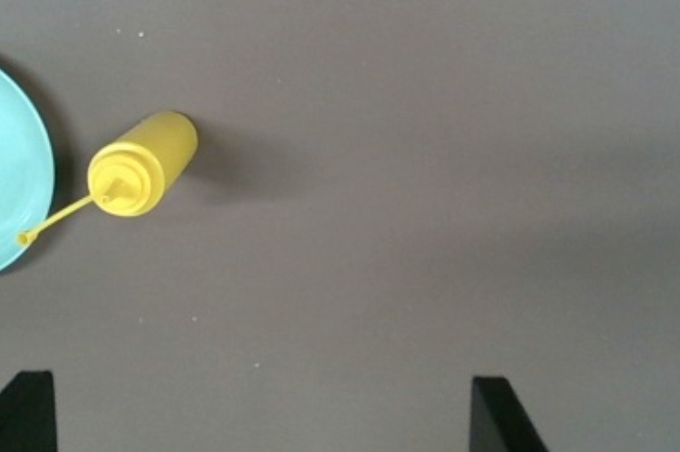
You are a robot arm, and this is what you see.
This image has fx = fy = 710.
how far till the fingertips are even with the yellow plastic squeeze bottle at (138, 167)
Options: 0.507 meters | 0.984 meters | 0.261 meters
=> 0.261 meters
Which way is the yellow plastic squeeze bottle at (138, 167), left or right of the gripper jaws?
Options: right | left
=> left
